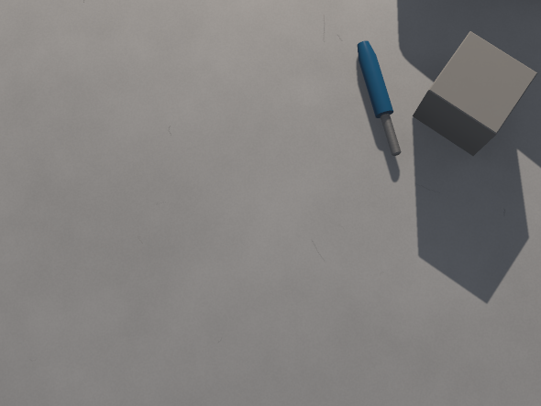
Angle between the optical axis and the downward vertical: 12 degrees
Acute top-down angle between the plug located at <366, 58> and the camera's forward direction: 12 degrees
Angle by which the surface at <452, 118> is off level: 90 degrees
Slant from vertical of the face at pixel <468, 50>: 90 degrees
